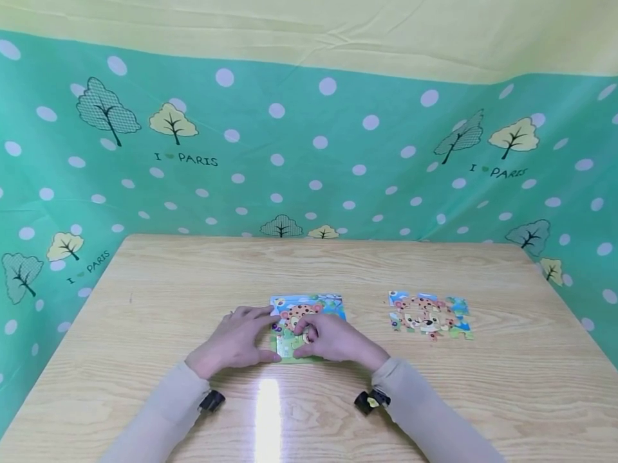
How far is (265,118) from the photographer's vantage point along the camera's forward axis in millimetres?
500

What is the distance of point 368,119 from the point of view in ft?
1.648

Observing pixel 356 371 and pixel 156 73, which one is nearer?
pixel 156 73

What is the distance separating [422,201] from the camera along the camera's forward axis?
27.48 inches

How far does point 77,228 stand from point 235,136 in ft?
1.364

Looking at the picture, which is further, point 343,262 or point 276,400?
point 343,262

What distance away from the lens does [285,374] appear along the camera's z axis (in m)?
0.510

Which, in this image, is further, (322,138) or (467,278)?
(467,278)

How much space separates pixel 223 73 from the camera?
43.4 centimetres

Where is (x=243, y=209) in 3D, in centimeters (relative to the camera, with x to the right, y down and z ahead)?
(-14.7, -5.6, 66.4)

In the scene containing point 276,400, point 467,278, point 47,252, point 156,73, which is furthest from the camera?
point 467,278

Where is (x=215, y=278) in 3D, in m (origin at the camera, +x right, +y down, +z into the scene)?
(-0.207, 0.115, 0.649)

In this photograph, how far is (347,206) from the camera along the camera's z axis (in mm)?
662

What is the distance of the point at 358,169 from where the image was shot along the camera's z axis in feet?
1.894

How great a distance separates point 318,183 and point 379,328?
0.335 m

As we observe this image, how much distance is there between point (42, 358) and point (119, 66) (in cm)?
62.1

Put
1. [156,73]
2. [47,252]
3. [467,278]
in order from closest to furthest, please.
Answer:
[156,73]
[47,252]
[467,278]

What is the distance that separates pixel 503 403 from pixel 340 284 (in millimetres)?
339

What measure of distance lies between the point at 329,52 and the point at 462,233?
0.560 metres

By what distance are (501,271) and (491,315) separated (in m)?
0.143

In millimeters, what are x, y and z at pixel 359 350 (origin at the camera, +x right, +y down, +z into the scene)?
(75, 196, 453)

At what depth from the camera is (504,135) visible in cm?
58.3

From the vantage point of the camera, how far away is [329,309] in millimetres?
611
